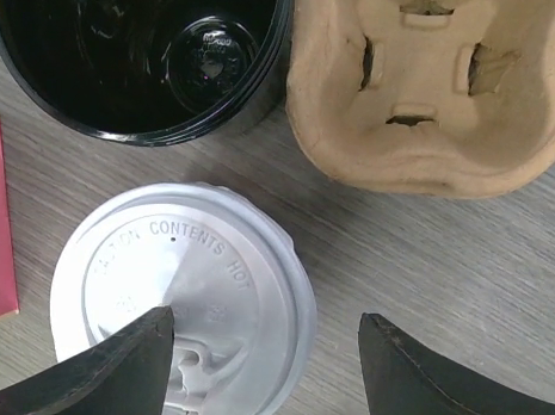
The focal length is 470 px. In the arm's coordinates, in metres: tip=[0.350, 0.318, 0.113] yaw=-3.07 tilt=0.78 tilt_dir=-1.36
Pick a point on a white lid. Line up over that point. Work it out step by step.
White lid: pixel (192, 248)
Where the gripper would land: (264, 325)
Error right in the picture ≈ -0.021 m
Error up in the picture ≈ 0.025 m
Picture right, in the arm's axes = (cos(yaw), sin(yaw)) = (cos(-3.07), sin(-3.07)) = (-0.997, -0.072)
Picture up, in the arm's axes = (-sin(yaw), cos(yaw)) = (0.072, -0.997)
Move = error right × picture right + error up × picture up = -0.021 × (-0.997, -0.072) + 0.025 × (0.072, -0.997) = (0.023, -0.023) m
Goal = tip + move = (0.350, 0.318) + (0.023, -0.023) = (0.373, 0.295) m
Length of the move = √(0.023² + (-0.023)²) = 0.033 m
Lined up before the move (within 0.02 m)? 0.033 ≥ 0.02, so no
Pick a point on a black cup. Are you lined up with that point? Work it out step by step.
Black cup: pixel (134, 63)
Where the gripper would land: (264, 325)
Error right in the picture ≈ -0.065 m
Error up in the picture ≈ 0.101 m
Picture right, in the arm's axes = (cos(yaw), sin(yaw)) = (cos(-3.07), sin(-3.07)) = (-0.997, -0.072)
Picture up, in the arm's axes = (-sin(yaw), cos(yaw)) = (0.072, -0.997)
Move = error right × picture right + error up × picture up = -0.065 × (-0.997, -0.072) + 0.101 × (0.072, -0.997) = (0.072, -0.096) m
Goal = tip + move = (0.350, 0.318) + (0.072, -0.096) = (0.422, 0.222) m
Length of the move = √(0.072² + (-0.096)²) = 0.120 m
Lined up (within 0.02 m)? 0.120 ≥ 0.02, so no
